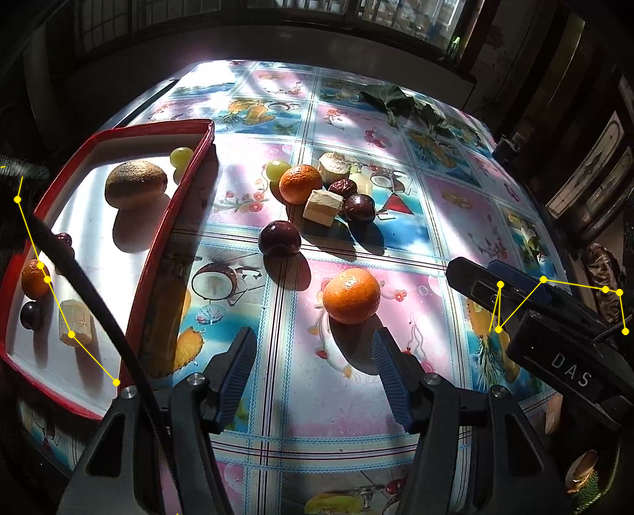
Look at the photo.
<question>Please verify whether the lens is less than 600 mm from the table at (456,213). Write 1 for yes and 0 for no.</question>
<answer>1</answer>
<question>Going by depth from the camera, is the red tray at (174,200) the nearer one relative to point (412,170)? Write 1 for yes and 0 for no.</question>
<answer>1</answer>
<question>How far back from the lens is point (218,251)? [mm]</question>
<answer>176 mm</answer>
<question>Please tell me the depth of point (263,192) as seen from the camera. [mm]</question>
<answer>214 mm</answer>
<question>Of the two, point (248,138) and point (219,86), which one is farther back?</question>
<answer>point (219,86)</answer>
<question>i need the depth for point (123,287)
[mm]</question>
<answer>143 mm</answer>
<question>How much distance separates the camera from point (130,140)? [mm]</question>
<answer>216 mm</answer>
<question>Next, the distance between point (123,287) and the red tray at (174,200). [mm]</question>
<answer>78 mm</answer>
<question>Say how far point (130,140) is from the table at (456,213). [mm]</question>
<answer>421 mm</answer>
